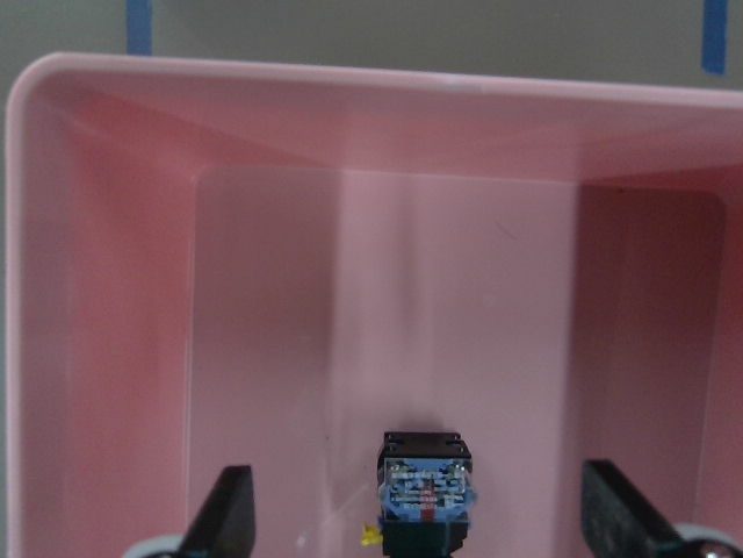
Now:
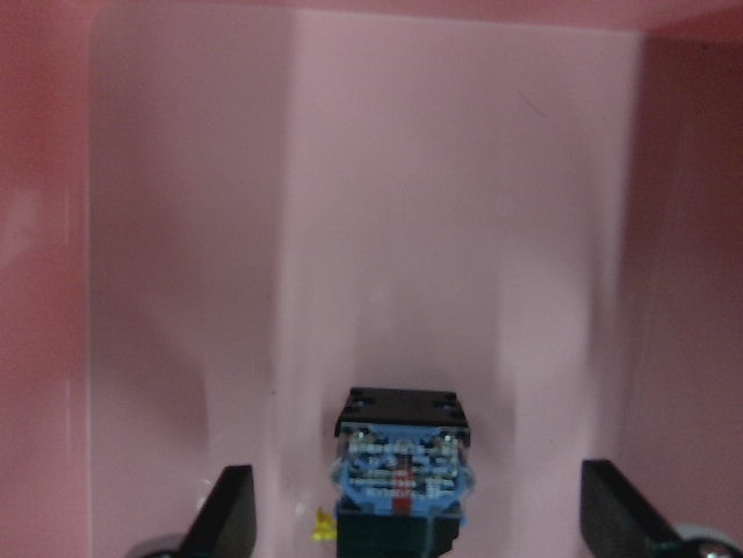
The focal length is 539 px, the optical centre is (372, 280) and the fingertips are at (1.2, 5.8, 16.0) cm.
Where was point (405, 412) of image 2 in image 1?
[427, 449]
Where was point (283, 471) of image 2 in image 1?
[335, 496]
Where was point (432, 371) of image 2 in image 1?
[442, 418]
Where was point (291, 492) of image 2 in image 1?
[341, 511]
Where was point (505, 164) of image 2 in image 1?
[488, 272]
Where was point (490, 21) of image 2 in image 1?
[474, 176]
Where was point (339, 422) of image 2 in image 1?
[382, 458]
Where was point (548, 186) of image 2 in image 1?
[519, 286]
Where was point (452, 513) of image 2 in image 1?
[462, 519]
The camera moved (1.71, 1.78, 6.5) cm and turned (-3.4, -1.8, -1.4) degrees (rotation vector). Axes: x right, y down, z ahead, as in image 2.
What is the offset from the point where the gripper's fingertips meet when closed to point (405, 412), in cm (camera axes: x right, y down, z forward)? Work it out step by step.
Same point in image 1: (427, 449)
Lens distortion: small
Corrected for the turn = (427, 449) rotated by (3.4, 1.8, 1.4) degrees = (439, 416)
Shift in x = 439 - 405 = 34 px
Pixels from centre = 439 - 372 = 67 px
Depth = (focal length · move right - pixels from centre · move ahead) / shift = (539 · 1.71 - 67 · 6.5) / 34 = (921.69 - 435.5) / 34 = 486.19 / 34 = 14.3 cm
Right of the camera = (x - centre x) · depth / focal length = (405 - 372) · 14.3 / 539 = 0.9 cm
Down from the camera = (y - centre y) · depth / focal length = (412 - 280) · 14.3 / 539 = 3.5 cm
Offset = (right, down, depth) - fingertips = (0.9, 3.5, 14.3) - (1.2, 5.8, 16.0) = (-0.3, -2.3, -1.7) cm
Would the fingertips close on that exact spot? no
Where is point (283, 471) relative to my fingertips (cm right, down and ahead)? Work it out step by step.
Same point in image 1: (335, 496)
Lens distortion: small
Corrected for the turn = (335, 496) rotated by (3.4, 1.8, 1.4) degrees = (348, 459)
Shift in x = 348 - 283 = 65 px
Pixels from centre = 348 - 372 = -24 px
Depth = (focal length · move right - pixels from centre · move ahead) / shift = (539 · 1.71 - (-24) · 6.5) / 65 = (921.69 - (-156)) / 65 = 1077.69 / 65 = 16.6 cm
Right of the camera = (x - centre x) · depth / focal length = (283 - 372) · 16.6 / 539 = -2.7 cm
Down from the camera = (y - centre y) · depth / focal length = (471 - 280) · 16.6 / 539 = 5.9 cm
Offset = (right, down, depth) - fingertips = (-2.7, 5.9, 16.6) - (1.2, 5.8, 16.0) = (-3.9, 0.1, 0.6) cm
Would the fingertips close on that exact spot? maybe
